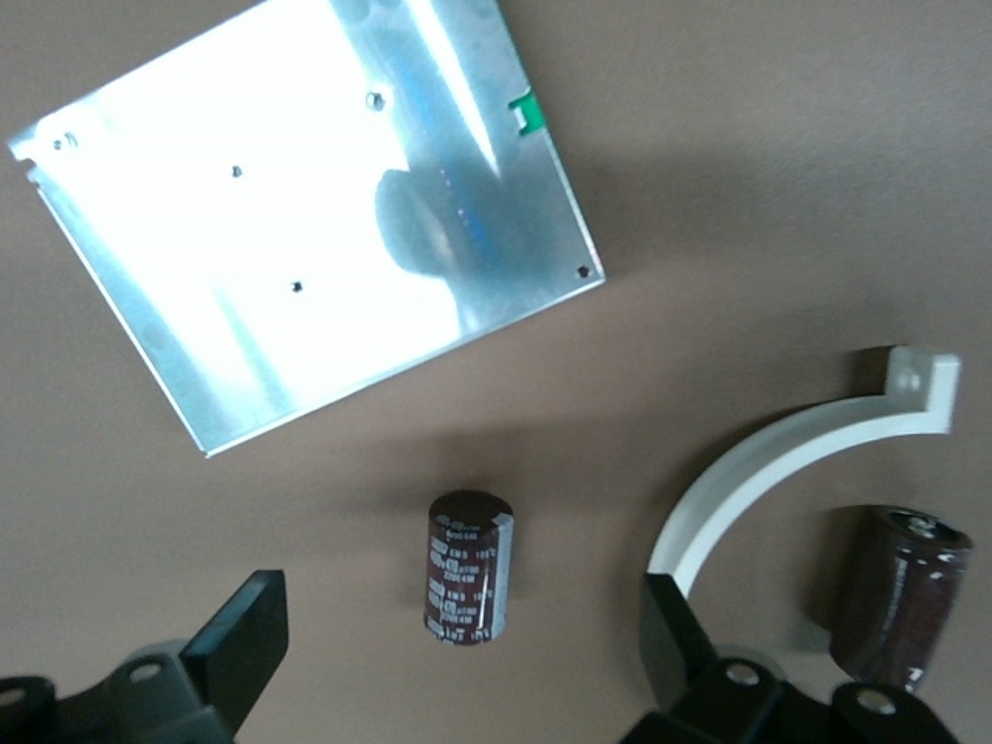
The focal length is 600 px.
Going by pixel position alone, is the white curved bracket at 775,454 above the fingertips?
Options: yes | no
yes
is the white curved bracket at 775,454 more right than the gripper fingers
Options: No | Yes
Yes
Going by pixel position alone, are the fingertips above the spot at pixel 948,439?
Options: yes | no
no
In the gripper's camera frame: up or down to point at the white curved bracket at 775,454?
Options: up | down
up
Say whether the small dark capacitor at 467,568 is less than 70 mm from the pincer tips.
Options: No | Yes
Yes
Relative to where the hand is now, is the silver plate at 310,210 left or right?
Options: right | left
left
